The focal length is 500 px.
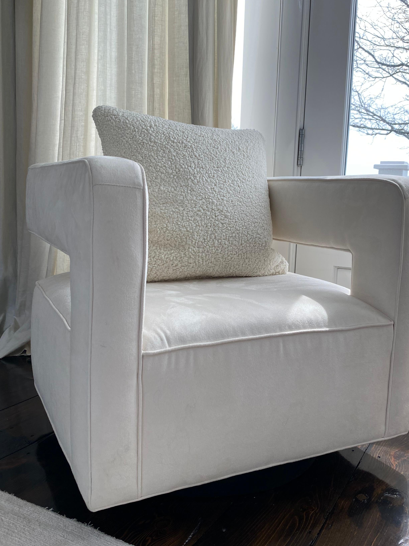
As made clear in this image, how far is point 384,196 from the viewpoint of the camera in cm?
107

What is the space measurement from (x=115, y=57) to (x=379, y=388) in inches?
57.7

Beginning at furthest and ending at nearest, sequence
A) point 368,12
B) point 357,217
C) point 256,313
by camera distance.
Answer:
point 368,12, point 357,217, point 256,313

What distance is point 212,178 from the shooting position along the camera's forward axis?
1.26m

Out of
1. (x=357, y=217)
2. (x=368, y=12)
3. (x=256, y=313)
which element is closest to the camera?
(x=256, y=313)

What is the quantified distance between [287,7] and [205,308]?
1408 millimetres

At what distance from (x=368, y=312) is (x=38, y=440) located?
0.86m

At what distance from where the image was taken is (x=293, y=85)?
186 cm

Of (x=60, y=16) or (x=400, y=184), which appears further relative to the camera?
(x=60, y=16)

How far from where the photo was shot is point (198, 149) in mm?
1271

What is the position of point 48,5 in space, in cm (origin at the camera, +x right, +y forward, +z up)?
(-56, 180, 96)

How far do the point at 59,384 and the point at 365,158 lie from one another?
1.29 meters

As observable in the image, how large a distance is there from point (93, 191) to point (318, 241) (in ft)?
2.30

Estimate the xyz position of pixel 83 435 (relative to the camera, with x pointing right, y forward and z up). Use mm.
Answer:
(-199, 832, -266)

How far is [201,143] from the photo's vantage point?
1.29 metres

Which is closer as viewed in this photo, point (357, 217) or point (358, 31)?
point (357, 217)

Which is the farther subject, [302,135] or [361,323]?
[302,135]

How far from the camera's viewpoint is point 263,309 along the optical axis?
0.97 metres

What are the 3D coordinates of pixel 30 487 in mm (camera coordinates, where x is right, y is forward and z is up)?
(-361, 1059, -446)

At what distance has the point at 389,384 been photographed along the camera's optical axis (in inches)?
42.4

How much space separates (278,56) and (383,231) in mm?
1096

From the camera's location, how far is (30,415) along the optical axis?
141 centimetres

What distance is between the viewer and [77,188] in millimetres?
824
